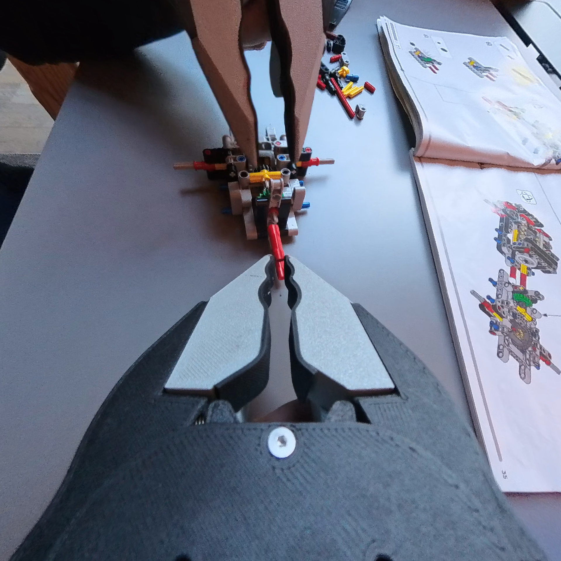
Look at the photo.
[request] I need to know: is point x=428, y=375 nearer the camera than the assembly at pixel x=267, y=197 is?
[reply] yep
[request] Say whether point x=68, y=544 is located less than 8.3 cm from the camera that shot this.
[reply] yep
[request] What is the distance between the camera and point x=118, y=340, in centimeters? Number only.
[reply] 14.9
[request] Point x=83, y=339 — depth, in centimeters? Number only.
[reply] 14.7
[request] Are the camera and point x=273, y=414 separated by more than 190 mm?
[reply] nope
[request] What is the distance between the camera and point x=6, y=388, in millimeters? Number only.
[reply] 134
